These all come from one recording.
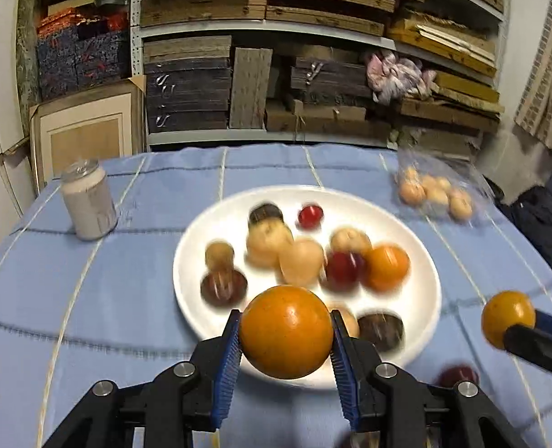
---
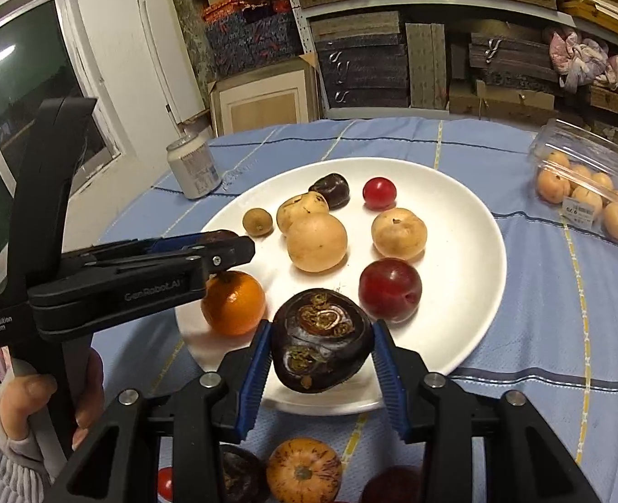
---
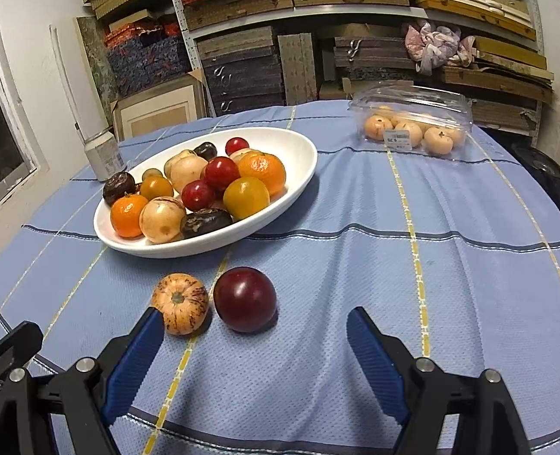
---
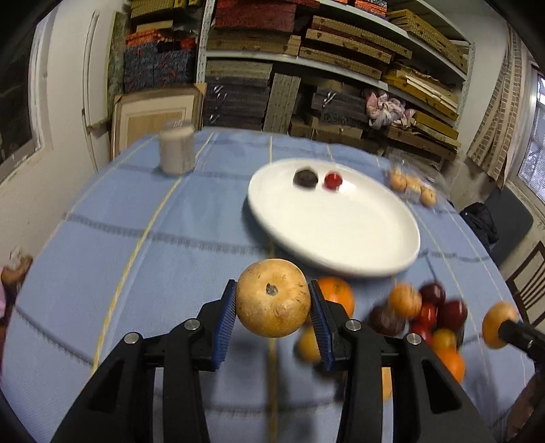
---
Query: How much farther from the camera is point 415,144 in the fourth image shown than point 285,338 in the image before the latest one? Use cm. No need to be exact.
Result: 95
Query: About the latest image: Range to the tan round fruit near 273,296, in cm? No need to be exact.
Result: 10
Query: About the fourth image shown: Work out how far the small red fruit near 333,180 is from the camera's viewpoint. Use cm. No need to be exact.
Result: 34
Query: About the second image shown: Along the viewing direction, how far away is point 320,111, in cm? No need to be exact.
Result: 118
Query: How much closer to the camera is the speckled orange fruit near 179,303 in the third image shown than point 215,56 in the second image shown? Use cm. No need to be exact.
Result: 111
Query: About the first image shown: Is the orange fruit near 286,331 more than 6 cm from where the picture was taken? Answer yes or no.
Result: yes
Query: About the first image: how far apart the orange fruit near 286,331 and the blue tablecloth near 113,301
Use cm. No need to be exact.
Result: 23
